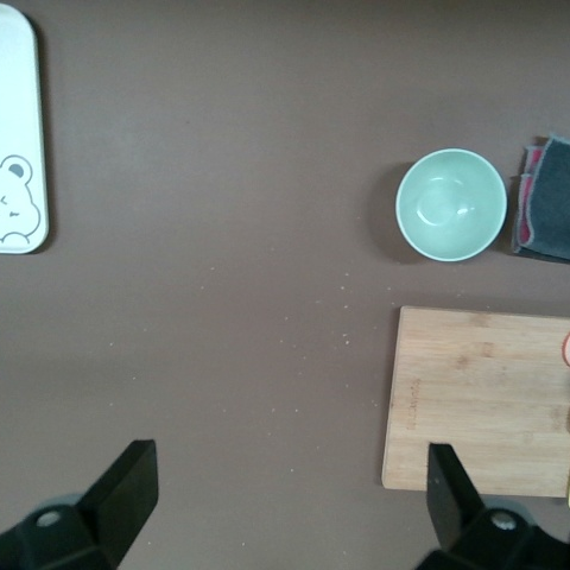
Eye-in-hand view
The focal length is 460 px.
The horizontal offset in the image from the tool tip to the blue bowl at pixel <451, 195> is 6.2 in right.
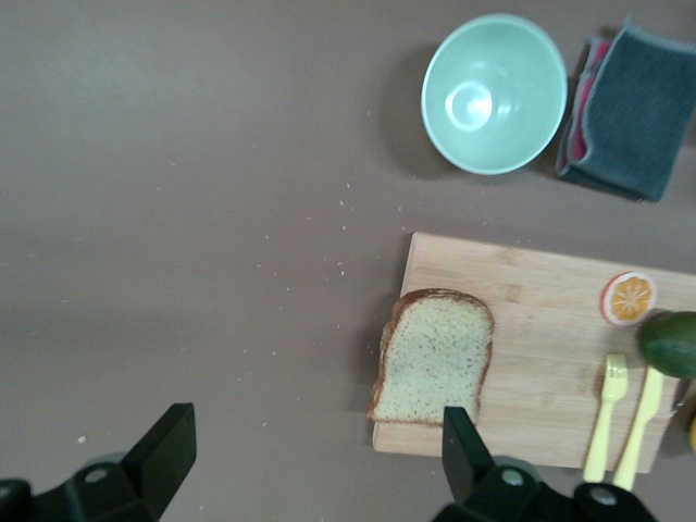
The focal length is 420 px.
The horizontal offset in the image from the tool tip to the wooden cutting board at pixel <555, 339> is 9.0 in right.
